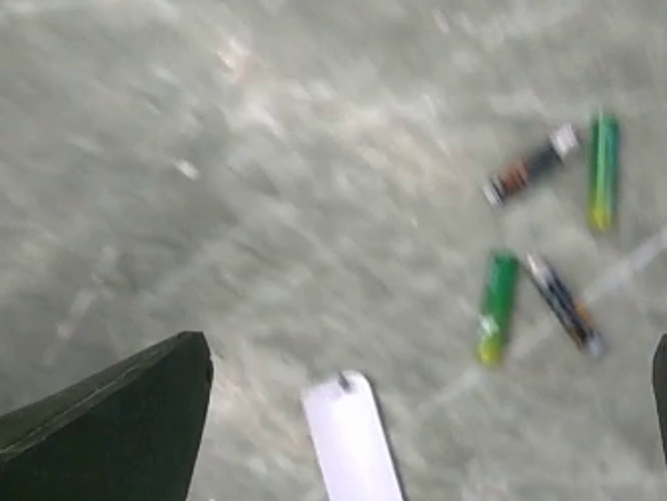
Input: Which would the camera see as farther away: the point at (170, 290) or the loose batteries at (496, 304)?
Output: the point at (170, 290)
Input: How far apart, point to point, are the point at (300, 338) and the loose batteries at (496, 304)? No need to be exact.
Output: approx. 8 centimeters
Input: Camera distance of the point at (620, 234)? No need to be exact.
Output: approx. 29 centimeters
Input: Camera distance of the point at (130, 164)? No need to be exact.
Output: approx. 35 centimeters
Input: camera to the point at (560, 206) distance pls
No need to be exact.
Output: approx. 30 centimeters
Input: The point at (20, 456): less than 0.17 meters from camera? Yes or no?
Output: yes
